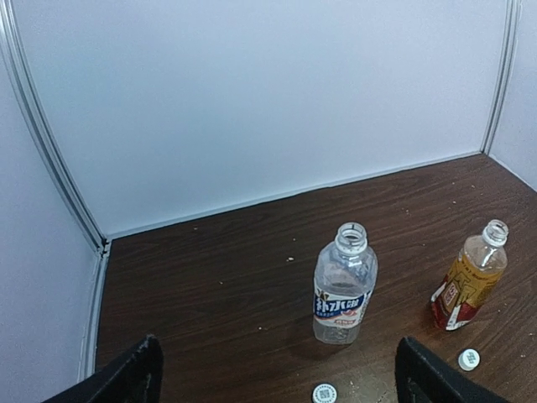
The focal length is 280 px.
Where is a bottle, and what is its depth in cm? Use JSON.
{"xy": [346, 270], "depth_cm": 26.2}
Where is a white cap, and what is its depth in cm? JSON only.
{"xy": [468, 358], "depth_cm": 29.3}
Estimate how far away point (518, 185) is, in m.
0.600
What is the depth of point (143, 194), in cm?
55.9
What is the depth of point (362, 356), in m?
0.339
